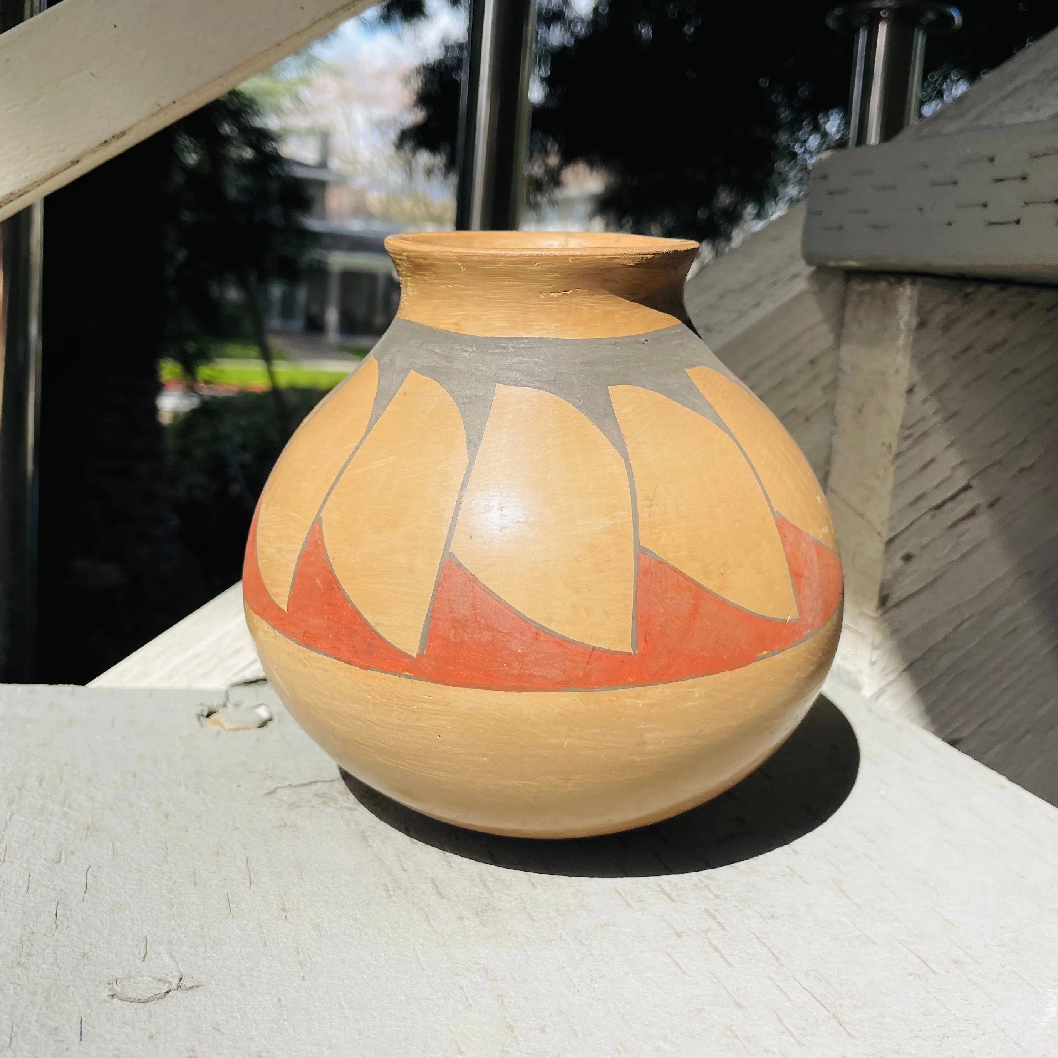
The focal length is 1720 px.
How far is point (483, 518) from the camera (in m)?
0.449
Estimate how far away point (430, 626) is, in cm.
44.9
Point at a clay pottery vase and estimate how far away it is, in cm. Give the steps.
Position in the image: (544, 545)
Edge pixels: (485, 232), (595, 833)
Size in the image = sqrt((595 - 485)**2 + (833 - 232)**2) = 611 px
Physical size ~ 16.5 cm
Distance = focal length * physical size / size in the image = 1720 * 16.5 / 611 = 46.4 cm
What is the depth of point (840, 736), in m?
0.595
